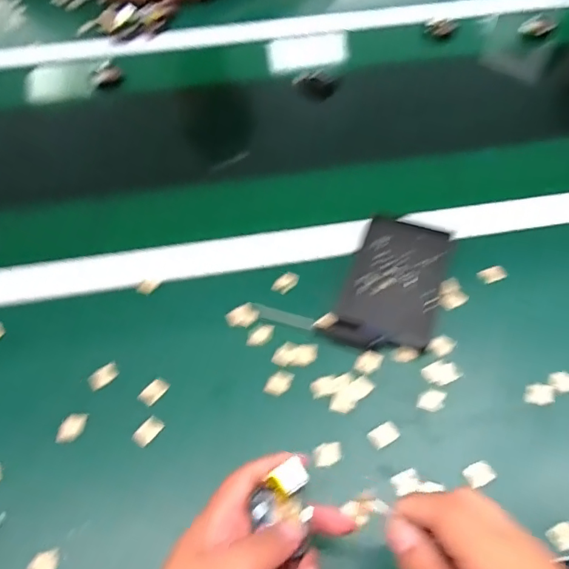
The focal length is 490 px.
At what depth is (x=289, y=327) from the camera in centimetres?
46.5

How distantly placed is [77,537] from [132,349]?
157 mm

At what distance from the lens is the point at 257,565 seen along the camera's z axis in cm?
28.1

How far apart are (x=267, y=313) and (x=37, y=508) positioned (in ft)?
0.814

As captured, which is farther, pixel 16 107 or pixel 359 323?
pixel 16 107

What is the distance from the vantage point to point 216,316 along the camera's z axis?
1.549ft

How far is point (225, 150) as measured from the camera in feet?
3.733

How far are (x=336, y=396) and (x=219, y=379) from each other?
10.5 centimetres

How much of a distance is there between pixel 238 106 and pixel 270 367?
83.2 cm

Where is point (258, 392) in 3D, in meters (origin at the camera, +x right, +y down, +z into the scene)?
(-0.023, 0.096, 0.433)

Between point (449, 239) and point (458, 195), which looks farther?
point (458, 195)

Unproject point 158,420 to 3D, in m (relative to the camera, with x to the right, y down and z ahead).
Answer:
(-0.108, 0.117, 0.417)

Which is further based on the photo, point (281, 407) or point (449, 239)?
point (449, 239)

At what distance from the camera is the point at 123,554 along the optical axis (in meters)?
0.370

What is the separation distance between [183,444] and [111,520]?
76 mm

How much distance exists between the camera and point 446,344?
1.470ft

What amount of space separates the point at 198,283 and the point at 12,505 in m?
0.243

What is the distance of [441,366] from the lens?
0.439 metres

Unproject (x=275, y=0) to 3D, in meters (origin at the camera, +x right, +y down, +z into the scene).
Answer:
(-0.017, -0.540, 0.927)

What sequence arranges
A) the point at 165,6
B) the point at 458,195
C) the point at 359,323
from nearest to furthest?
the point at 359,323 < the point at 458,195 < the point at 165,6

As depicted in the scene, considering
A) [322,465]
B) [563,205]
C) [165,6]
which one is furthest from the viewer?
[165,6]

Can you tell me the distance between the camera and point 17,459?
0.403 meters

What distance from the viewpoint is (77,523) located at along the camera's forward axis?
14.79 inches
